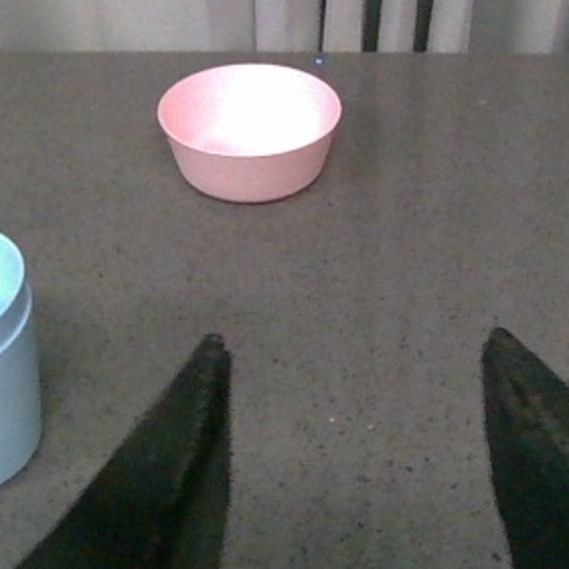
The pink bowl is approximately 11.1 cm in width.
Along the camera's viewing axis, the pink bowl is 59.2 cm out.
